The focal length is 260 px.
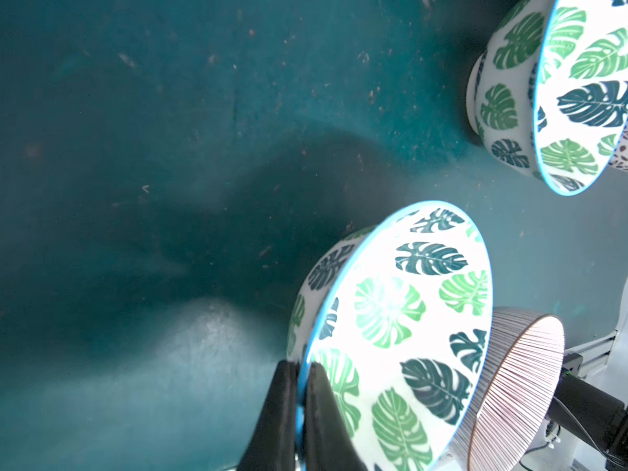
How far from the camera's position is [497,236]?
0.228 m

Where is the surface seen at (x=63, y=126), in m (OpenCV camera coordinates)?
(-0.082, -0.033, 0.082)

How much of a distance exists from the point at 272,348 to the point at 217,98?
4.52 inches

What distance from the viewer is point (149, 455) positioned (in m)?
0.120

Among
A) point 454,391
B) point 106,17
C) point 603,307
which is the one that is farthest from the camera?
point 603,307

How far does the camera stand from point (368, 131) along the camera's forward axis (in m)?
0.142

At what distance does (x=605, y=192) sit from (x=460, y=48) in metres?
0.313

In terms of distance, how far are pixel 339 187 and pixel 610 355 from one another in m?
0.682

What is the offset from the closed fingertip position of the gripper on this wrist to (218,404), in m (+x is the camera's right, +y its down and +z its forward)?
(-0.044, 0.031, 0.036)

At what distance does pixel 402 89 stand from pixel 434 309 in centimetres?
11.7

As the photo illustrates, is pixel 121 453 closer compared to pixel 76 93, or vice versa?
pixel 76 93

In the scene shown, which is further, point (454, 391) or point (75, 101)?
point (454, 391)

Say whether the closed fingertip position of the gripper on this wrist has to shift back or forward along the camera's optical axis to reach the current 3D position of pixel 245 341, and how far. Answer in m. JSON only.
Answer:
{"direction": "forward", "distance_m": 0.036}

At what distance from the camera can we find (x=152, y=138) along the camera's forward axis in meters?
0.095

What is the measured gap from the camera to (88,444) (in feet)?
0.349

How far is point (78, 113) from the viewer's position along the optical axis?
8.3 centimetres

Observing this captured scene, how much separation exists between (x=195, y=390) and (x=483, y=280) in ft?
0.500

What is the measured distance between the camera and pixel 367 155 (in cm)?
14.5

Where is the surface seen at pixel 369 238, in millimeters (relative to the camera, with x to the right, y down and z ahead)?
(18, 1, 88)

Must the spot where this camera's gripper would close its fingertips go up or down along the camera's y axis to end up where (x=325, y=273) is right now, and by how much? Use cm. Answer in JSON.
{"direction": "up", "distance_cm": 3.6}

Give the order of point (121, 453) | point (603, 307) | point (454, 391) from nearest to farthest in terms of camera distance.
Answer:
point (121, 453)
point (454, 391)
point (603, 307)

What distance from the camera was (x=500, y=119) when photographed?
14.6 cm

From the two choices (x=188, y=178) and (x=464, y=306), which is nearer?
(x=188, y=178)

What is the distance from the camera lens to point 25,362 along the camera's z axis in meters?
0.090

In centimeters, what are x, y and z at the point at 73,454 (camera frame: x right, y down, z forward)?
(-9.8, 8.3, 10.4)

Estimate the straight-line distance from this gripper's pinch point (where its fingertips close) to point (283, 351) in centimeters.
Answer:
5.1

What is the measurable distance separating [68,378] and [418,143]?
198 millimetres
